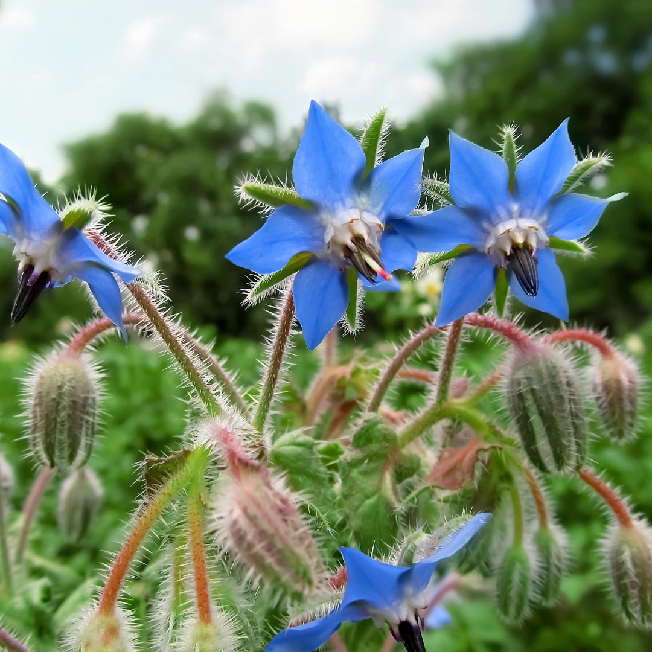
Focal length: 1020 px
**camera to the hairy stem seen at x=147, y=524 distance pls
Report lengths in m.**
0.095

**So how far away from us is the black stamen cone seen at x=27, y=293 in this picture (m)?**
0.097

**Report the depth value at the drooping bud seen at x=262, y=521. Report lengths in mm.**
85

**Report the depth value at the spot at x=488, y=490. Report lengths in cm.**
11.5

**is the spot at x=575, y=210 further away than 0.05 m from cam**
Yes

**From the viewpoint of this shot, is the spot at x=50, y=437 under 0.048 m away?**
No

